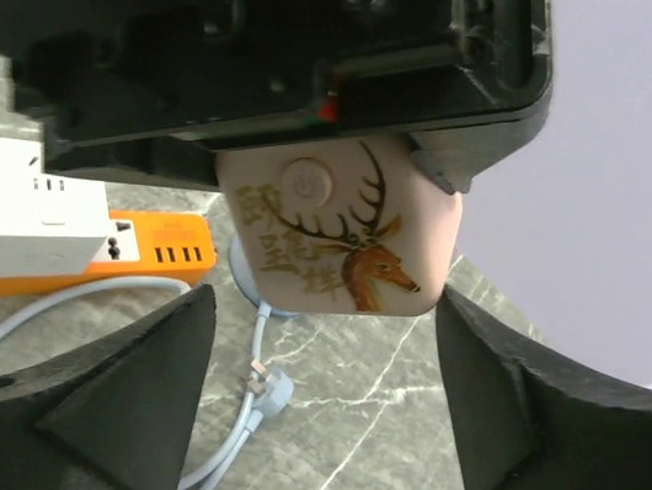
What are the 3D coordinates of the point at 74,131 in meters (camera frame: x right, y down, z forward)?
(-0.043, -0.020, 0.084)

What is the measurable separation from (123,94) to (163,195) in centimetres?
36.4

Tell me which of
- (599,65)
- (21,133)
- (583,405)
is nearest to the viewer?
(583,405)

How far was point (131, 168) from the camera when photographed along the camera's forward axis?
10.8 cm

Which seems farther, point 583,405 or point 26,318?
point 26,318

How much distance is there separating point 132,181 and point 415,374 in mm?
448

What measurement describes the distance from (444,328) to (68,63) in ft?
0.349

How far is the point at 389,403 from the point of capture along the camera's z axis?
475mm

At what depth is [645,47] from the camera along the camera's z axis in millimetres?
469

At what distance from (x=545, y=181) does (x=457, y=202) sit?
50.0 cm

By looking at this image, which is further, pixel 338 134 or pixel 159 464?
pixel 159 464

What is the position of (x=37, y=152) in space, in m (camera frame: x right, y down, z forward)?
(-0.162, -0.052, 0.274)

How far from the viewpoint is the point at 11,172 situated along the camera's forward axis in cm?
26.0

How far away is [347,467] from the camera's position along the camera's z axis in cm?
41.2

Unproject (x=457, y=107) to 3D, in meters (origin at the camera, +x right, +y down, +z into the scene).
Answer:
(0.019, -0.020, 0.068)

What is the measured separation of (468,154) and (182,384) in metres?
0.089

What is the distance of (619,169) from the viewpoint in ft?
1.806

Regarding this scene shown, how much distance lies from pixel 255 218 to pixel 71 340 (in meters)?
0.256

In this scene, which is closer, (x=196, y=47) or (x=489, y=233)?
(x=196, y=47)

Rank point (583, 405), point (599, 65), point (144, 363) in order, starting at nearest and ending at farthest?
point (583, 405) < point (144, 363) < point (599, 65)

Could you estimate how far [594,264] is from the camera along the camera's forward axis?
0.636 m

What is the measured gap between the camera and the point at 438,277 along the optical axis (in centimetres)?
13.1

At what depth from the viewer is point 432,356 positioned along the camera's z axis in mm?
549
